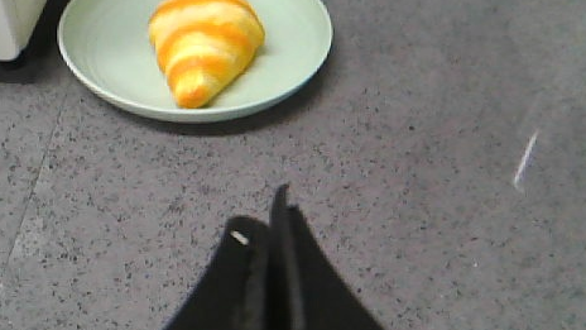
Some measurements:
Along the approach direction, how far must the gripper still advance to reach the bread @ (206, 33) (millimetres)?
The bread @ (206, 33) is 306 mm ahead.
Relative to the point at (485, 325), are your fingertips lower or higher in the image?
In the image, the fingertips appear higher than the point at (485, 325).
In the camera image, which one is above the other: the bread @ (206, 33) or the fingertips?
In the camera image, the bread @ (206, 33) is above the fingertips.
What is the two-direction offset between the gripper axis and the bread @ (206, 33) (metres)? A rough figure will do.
You'd move 0.04 m to the left and 0.04 m down.
